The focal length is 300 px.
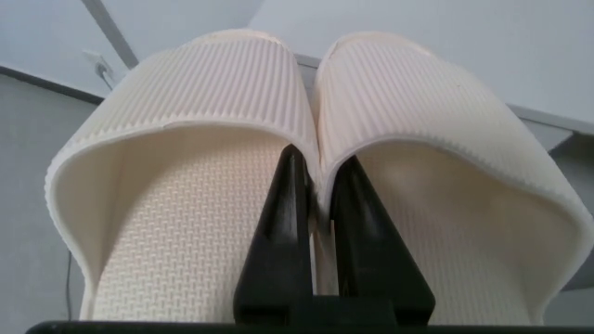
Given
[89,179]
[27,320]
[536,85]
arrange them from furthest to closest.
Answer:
[27,320]
[536,85]
[89,179]

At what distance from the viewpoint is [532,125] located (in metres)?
0.247

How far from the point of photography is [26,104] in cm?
137.0

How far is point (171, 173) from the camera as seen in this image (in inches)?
5.43

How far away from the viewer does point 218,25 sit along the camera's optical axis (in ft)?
2.297

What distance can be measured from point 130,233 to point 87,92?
1.435m

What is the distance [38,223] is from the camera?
1.121 metres

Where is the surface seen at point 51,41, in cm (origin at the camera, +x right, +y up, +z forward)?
(-83.2, 43.2, 104.6)

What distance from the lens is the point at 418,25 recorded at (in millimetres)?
276

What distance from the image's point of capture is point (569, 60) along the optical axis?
25.0 centimetres

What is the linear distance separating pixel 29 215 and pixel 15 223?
5.0 centimetres

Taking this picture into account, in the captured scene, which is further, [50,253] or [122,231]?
[50,253]

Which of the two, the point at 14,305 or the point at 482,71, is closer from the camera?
the point at 482,71

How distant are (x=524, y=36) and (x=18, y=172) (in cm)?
162.9

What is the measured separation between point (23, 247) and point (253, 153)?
136.7 cm

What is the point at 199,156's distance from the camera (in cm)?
14.2

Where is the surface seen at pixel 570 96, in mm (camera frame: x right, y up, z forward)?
(216, 55, 233)

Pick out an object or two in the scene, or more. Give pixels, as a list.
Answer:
- slippers [278,121]
